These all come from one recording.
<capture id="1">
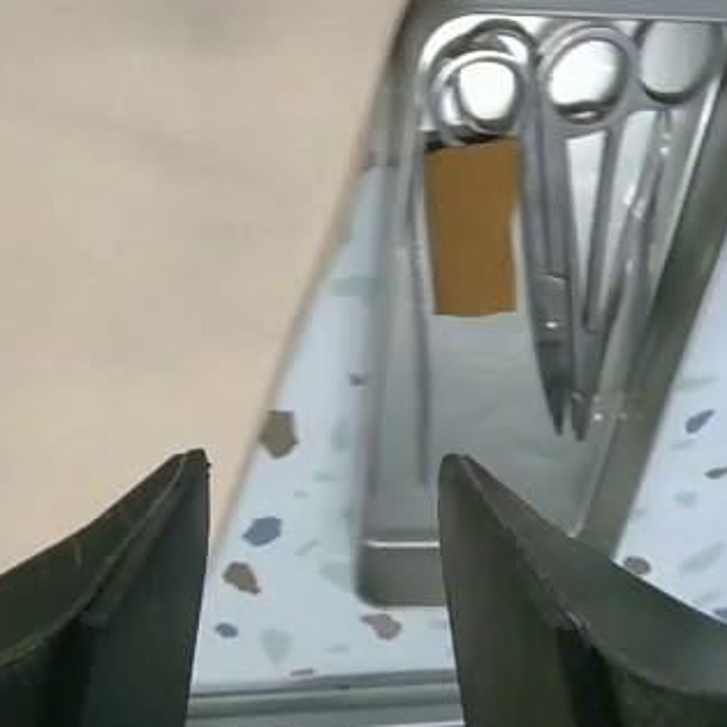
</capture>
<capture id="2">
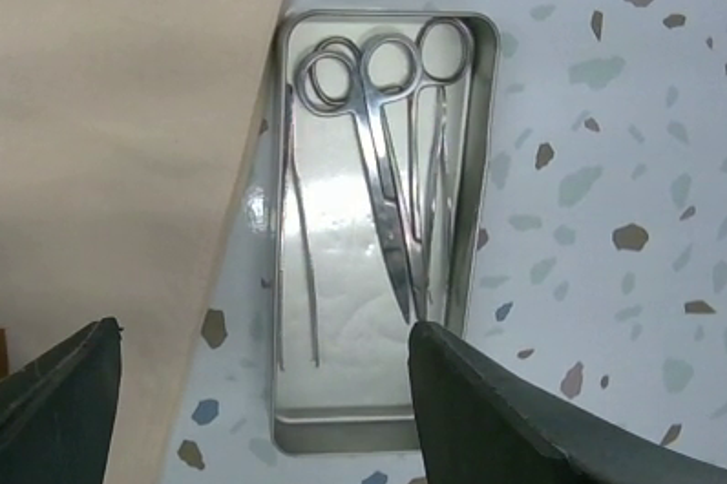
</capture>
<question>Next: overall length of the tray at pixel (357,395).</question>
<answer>~21.3 cm</answer>
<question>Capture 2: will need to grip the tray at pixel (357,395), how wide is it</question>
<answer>~9.1 cm</answer>
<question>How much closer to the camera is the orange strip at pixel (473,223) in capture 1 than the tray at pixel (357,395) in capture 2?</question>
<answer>10.7 cm</answer>
